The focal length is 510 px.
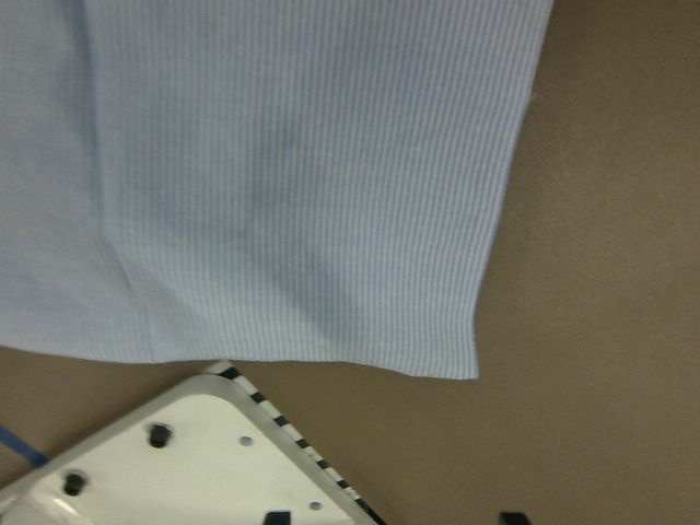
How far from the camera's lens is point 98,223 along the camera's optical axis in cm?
18.1

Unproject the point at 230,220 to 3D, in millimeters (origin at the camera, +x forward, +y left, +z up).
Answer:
(181, 43, 14)

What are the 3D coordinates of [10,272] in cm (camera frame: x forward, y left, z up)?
(19.3, 13.1, -0.5)

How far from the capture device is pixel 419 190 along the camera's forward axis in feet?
0.58

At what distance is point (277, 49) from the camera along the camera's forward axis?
0.513 ft

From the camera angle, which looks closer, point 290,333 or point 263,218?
point 263,218

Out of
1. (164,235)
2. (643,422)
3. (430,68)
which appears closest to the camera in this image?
(430,68)

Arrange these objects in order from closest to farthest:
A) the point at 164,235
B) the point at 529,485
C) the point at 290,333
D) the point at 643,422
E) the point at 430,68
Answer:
the point at 430,68 < the point at 164,235 < the point at 290,333 < the point at 643,422 < the point at 529,485

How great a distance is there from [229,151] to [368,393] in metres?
0.13

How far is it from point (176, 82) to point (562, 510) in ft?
0.95

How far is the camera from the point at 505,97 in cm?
16.5

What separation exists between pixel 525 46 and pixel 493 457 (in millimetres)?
202

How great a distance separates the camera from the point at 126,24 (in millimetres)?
153

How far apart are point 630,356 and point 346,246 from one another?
0.15 m

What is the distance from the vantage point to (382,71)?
0.16 m

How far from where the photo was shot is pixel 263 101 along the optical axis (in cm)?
16.3

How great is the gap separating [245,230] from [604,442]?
21.3 cm

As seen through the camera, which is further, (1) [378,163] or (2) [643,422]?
(2) [643,422]

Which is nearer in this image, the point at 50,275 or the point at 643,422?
the point at 50,275

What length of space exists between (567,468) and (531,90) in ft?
0.67

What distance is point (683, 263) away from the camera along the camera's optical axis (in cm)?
20.9

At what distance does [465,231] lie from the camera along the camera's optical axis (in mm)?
186

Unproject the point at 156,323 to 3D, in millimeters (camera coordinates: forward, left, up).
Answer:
(208, 80, -26)
